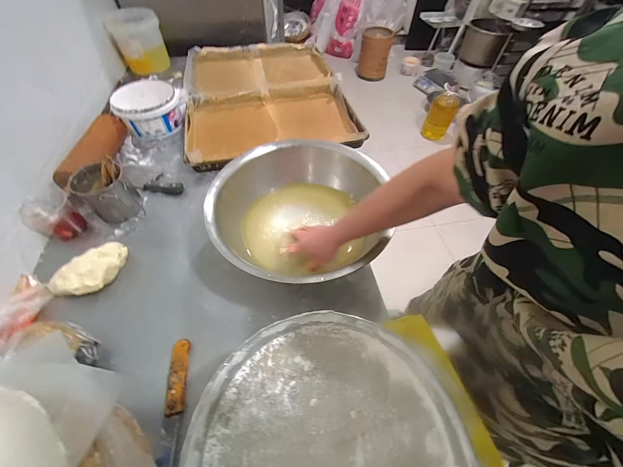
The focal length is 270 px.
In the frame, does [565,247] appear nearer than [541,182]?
No

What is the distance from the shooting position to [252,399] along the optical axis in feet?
1.178

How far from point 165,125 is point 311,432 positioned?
3.276 ft

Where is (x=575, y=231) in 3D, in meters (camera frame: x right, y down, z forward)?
(0.192, -0.001, 0.194)

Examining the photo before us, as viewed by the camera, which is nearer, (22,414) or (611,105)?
(611,105)

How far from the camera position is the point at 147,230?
71.2 cm

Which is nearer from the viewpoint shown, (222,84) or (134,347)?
(134,347)

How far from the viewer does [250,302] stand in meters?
0.594

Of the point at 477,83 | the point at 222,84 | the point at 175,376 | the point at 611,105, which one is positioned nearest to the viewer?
the point at 611,105

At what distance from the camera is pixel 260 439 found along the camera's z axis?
1.089 feet

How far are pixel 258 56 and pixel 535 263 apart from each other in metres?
1.422

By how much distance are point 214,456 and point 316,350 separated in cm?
17.4

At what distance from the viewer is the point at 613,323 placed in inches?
8.28

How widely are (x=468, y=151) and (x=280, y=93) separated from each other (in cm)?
96.0

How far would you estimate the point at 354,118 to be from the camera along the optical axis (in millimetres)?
967

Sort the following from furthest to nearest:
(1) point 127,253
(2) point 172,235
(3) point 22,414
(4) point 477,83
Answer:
(4) point 477,83 → (2) point 172,235 → (1) point 127,253 → (3) point 22,414

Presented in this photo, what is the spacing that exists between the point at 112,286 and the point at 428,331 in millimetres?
688

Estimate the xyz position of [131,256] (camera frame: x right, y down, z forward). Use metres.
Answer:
(-0.461, 0.059, 0.679)

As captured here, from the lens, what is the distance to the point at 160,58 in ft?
3.963

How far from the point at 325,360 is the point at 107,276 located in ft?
1.727

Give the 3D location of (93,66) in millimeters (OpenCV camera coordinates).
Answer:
(-924, -707, 1125)

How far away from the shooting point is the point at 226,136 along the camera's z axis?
0.882 metres

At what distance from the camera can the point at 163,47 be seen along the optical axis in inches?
46.45
